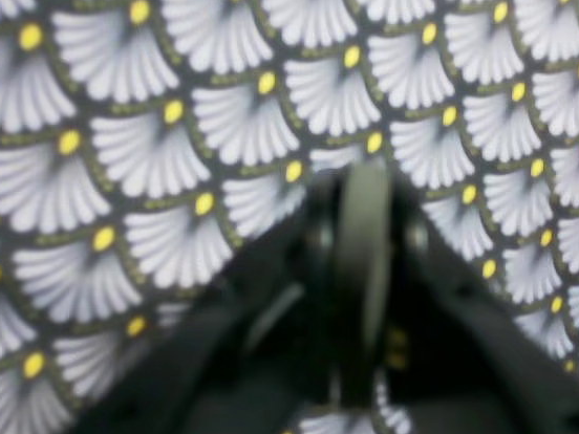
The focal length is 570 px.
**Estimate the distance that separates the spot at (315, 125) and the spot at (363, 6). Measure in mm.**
approx 41mm

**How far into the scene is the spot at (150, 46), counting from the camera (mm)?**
It's 166mm away.

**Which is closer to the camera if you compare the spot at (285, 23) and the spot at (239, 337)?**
The nearer one is the spot at (239, 337).

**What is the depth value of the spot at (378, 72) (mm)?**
184mm or so.

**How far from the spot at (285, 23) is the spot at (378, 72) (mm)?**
I'd say 33mm.

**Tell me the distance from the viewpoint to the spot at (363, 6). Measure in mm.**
It's about 181mm away.

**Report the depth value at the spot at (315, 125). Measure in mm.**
Depth: 180mm.

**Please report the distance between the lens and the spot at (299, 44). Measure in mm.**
Looks like 177mm.

